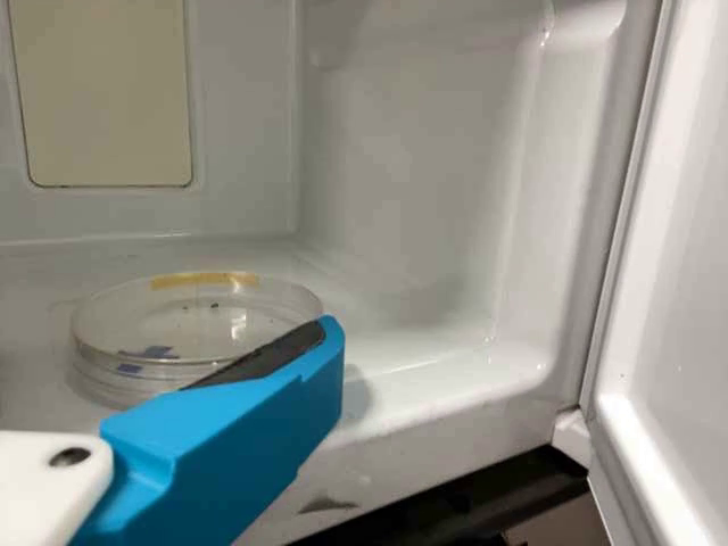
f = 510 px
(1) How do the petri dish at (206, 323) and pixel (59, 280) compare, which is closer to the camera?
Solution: petri dish at (206, 323)
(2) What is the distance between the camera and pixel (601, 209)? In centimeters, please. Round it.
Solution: 20
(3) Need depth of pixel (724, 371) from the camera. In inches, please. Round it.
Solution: 6
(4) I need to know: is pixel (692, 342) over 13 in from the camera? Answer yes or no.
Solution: no
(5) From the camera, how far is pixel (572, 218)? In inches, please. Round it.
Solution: 8
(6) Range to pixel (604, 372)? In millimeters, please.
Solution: 183
